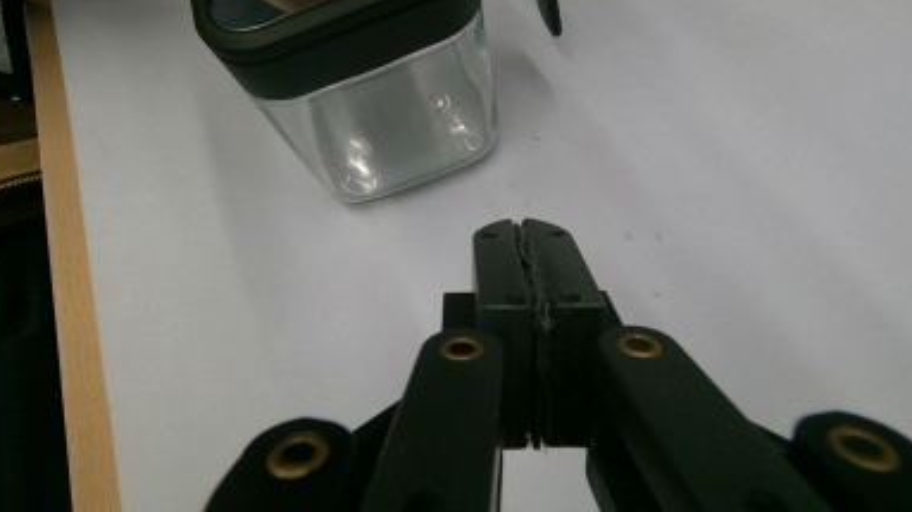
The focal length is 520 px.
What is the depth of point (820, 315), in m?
0.161
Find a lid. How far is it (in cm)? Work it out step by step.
Position in the image: (317, 8)
Edge pixels: (196, 20), (470, 20)
Size in pixels = 470 - 196 = 274 px
Actual size: about 6.7 cm
Distance = focal length * actual size / size in pixels = 520 * 6.7 / 274 = 12.7 cm
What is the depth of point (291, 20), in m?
0.121
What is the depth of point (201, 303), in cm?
19.0
